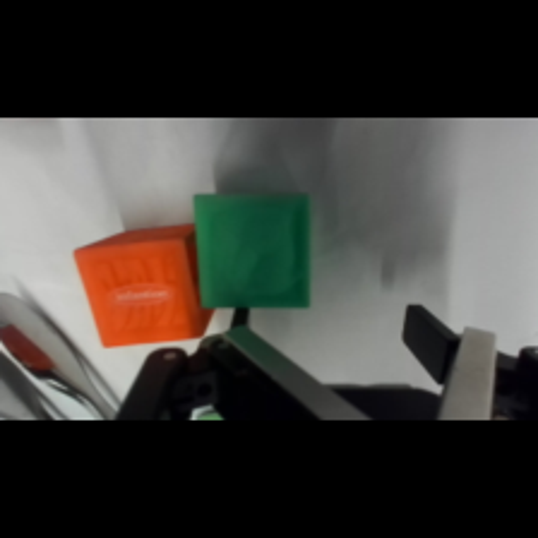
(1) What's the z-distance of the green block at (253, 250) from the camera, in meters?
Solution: 0.131m.
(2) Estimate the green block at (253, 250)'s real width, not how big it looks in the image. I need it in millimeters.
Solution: 50mm.
